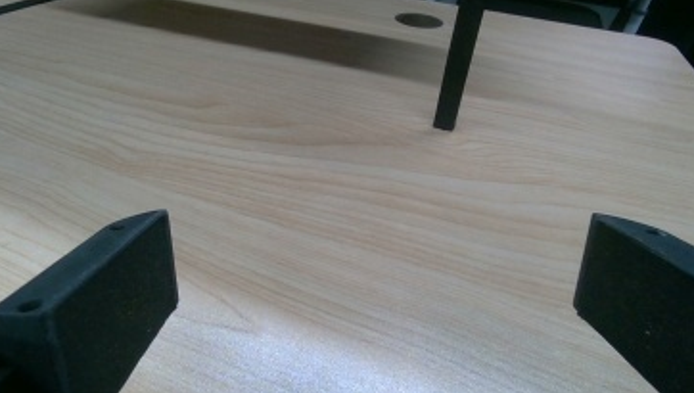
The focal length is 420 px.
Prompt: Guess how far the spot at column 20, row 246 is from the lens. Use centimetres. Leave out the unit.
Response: 18.8

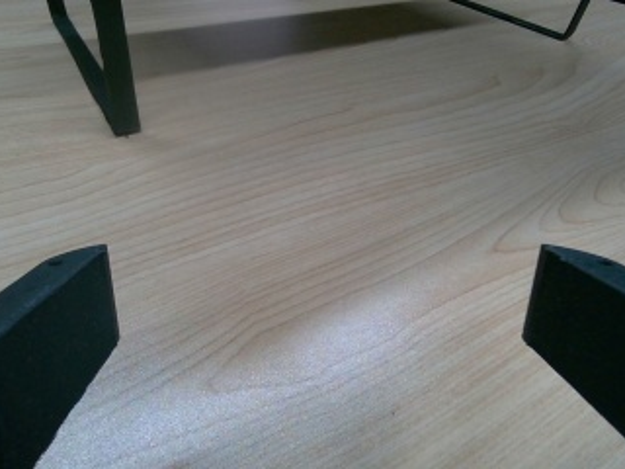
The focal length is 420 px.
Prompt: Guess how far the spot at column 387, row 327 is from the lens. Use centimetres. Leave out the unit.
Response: 18.6

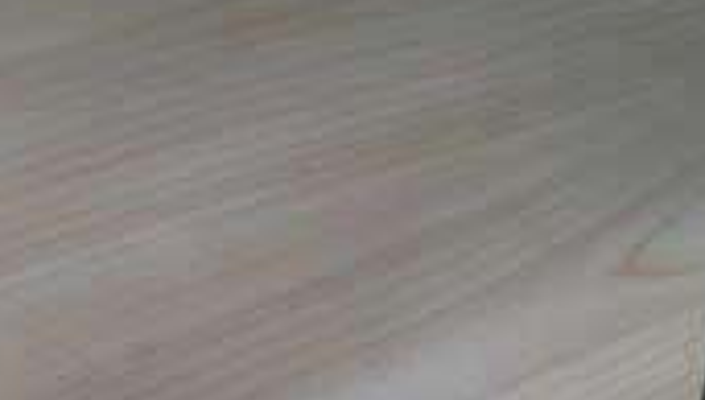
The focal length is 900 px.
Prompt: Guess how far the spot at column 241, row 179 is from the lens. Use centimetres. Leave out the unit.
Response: 23.8

